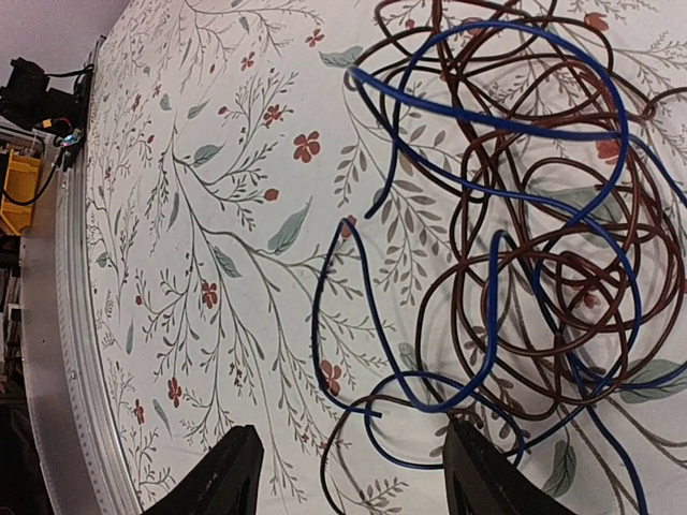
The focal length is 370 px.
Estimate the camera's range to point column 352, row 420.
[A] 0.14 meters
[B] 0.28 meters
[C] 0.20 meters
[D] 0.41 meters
A
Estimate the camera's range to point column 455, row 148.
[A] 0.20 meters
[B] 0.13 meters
B
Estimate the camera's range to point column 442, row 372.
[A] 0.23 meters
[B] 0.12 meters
B
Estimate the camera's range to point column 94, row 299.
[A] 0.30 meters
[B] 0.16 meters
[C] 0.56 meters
A
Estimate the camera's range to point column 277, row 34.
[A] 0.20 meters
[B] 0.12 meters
A
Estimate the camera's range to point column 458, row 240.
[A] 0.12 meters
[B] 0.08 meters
A
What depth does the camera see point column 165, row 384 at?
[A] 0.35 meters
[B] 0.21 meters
B
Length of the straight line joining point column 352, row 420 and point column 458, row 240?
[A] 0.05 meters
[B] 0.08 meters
B
